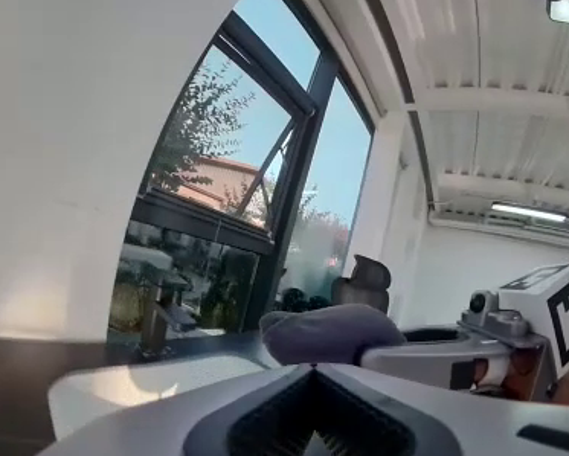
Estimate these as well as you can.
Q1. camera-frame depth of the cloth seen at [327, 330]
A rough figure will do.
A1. about 14 centimetres

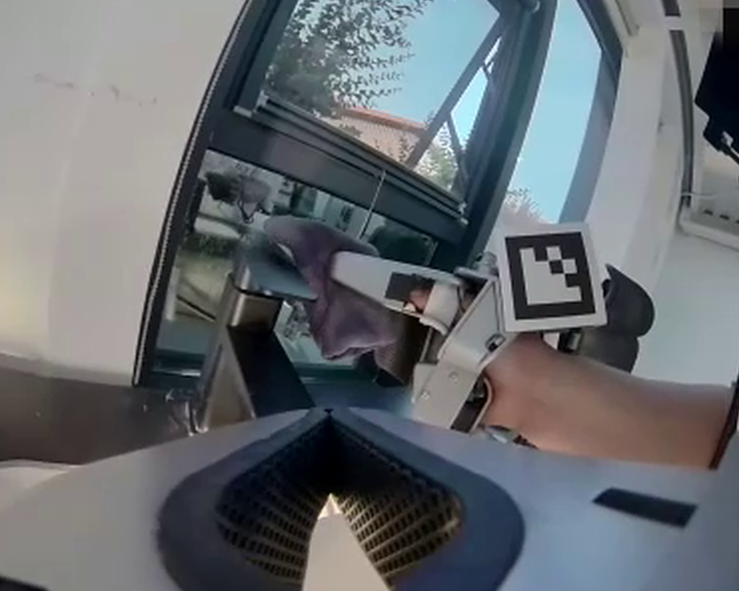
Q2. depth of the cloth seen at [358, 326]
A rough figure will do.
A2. about 24 centimetres

